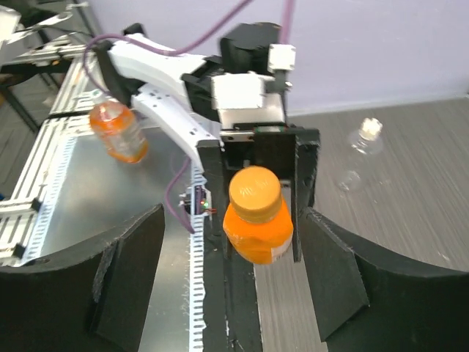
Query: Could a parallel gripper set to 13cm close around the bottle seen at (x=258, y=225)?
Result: yep
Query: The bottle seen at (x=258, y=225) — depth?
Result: 21.8cm
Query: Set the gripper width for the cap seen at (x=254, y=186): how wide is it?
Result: 3.7cm
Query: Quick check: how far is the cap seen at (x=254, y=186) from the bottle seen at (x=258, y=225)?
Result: 3.2cm
